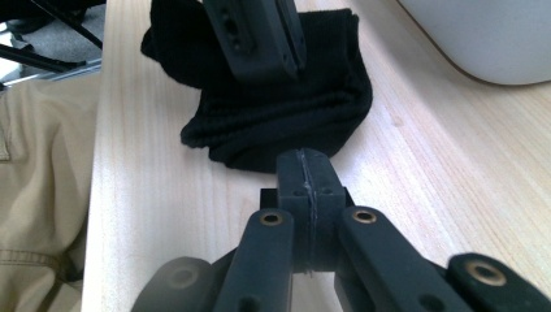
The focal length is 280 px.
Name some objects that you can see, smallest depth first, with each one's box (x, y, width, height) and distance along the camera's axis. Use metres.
1. black folded cloth: [142, 0, 231, 173], 0.118 m
2. white rounded plastic object: [399, 0, 152, 84], 0.122 m

